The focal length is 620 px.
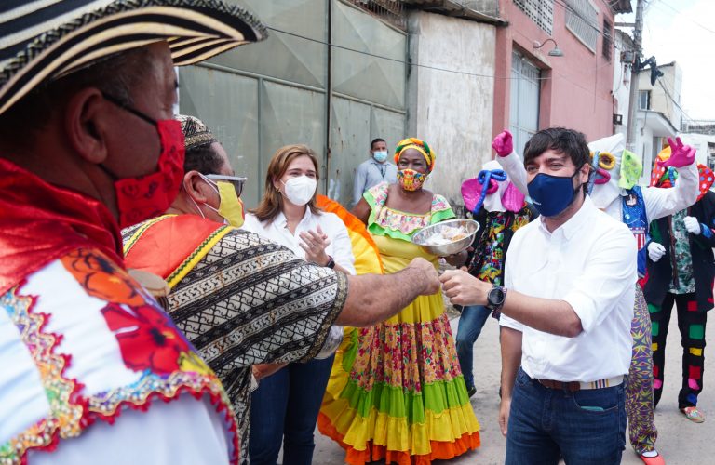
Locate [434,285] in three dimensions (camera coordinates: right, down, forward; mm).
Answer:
(240, 164, 1926)

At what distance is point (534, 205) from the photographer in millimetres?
2643

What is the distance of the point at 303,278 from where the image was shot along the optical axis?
1.51 m

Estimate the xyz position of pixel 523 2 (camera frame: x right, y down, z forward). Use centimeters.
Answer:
(354, -491, 1315)

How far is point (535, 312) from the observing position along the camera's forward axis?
216 centimetres

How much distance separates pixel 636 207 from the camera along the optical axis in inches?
162

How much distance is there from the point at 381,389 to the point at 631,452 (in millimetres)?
1801

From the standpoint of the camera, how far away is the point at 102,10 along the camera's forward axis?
79cm

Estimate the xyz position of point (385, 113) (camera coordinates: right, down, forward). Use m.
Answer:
(0.44, -1.82, 9.48)

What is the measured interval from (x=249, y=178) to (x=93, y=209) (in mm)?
5961

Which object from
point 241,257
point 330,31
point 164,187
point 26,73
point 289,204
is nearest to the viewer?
point 26,73

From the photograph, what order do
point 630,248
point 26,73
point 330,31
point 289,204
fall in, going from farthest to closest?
point 330,31, point 289,204, point 630,248, point 26,73

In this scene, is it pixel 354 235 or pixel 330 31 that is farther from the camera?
pixel 330 31

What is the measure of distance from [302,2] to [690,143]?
4.88 metres

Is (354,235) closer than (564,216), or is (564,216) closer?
(564,216)

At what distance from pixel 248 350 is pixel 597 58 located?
20.8 meters

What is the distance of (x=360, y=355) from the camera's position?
417 cm

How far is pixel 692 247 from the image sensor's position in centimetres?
485

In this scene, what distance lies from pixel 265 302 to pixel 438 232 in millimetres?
2787

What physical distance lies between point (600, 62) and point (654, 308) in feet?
57.7

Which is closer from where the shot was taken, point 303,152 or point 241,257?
point 241,257

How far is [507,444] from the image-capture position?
256 cm

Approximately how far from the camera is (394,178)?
8.45m
